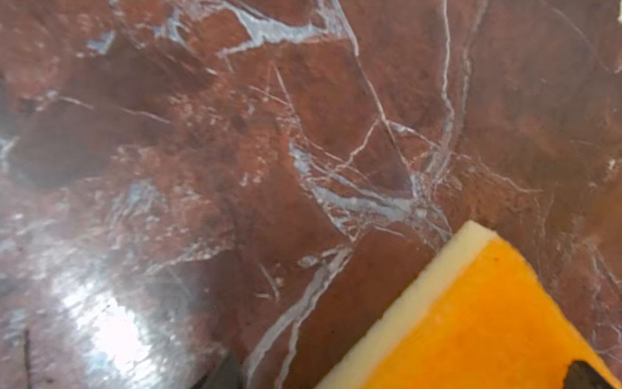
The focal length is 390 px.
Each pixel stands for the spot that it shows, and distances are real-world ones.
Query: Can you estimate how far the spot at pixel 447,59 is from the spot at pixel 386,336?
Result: around 7.1 cm
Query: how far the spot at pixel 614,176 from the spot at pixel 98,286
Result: around 14.3 cm
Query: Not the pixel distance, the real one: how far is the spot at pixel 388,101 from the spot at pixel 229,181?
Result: around 4.5 cm
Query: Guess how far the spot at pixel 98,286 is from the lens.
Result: around 10.6 cm
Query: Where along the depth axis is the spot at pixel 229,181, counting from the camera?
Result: around 10.4 cm
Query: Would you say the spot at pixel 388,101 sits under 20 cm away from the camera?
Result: yes
